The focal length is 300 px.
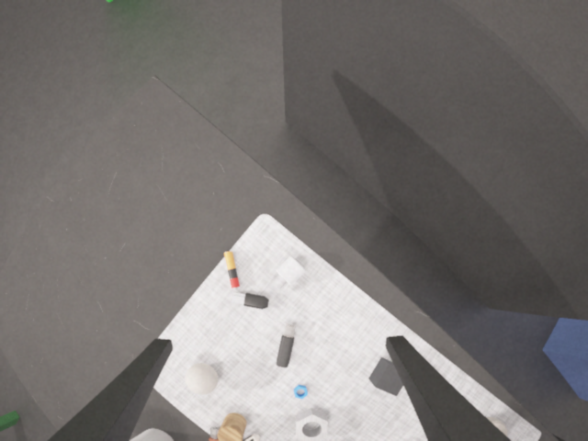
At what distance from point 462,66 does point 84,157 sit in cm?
59.0

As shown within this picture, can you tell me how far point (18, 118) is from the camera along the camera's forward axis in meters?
1.075

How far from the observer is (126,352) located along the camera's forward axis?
1.106 feet

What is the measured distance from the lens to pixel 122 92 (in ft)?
3.557

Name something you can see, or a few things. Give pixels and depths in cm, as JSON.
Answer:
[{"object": "nut", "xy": [300, 395], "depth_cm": 32.9}, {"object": "cylinder", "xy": [232, 427], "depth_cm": 28.6}, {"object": "cube", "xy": [386, 378], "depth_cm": 30.6}, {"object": "plug", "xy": [251, 300], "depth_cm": 34.0}, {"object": "battery", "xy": [231, 269], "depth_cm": 34.8}]

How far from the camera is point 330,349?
34.3 cm

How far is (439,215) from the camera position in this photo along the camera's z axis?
0.763m

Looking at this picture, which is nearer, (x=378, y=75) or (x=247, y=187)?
(x=247, y=187)

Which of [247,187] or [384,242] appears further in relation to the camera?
[384,242]

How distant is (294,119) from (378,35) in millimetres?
574

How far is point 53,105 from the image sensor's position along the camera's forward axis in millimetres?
1082

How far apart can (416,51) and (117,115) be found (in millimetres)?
483

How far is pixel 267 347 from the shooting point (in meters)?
0.343

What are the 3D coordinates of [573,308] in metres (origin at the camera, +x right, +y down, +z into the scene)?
(0.706, 0.221, 0.505)

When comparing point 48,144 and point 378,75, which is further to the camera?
point 48,144

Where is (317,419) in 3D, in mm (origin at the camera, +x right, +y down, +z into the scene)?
(28, 240, 308)

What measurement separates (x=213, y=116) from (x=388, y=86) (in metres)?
0.734

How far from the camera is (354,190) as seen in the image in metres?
1.016
